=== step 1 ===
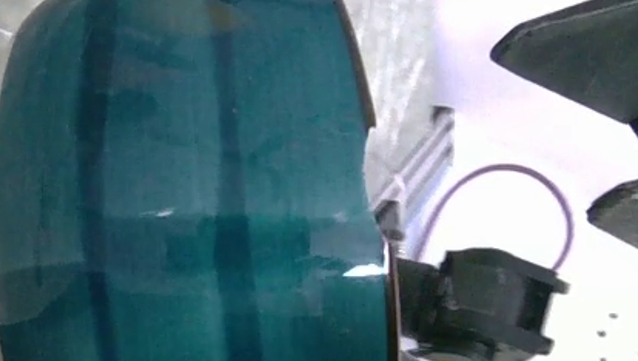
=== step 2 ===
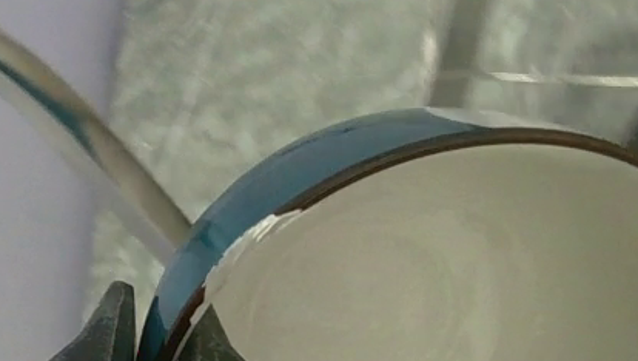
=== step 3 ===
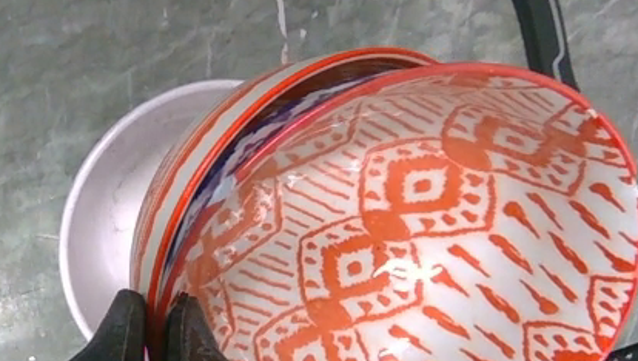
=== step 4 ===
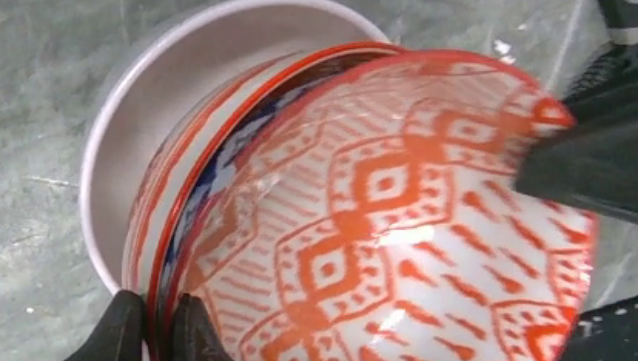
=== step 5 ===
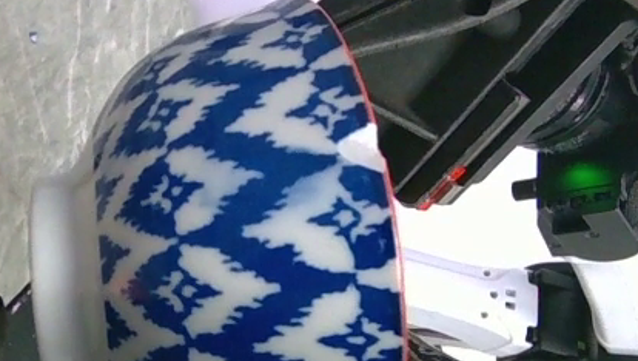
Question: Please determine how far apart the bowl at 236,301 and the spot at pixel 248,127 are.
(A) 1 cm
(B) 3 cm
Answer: B

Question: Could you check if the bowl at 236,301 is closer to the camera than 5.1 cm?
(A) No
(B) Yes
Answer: A

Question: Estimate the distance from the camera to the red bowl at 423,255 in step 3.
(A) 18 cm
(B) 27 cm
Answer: A

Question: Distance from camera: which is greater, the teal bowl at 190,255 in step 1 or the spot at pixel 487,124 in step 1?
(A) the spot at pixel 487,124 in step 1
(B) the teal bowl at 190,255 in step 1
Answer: A

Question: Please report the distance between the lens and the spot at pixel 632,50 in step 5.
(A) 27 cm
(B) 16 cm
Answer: A

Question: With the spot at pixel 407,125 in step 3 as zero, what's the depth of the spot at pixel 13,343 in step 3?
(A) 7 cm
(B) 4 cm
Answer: A

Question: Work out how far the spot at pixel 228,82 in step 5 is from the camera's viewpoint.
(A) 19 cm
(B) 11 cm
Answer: B

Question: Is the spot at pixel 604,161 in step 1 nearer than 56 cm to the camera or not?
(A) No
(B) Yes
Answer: A

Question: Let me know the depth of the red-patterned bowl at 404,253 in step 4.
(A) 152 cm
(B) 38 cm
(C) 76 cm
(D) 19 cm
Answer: D

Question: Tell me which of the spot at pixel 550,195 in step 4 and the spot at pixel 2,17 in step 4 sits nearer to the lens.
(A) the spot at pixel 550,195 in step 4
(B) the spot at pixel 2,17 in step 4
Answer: A

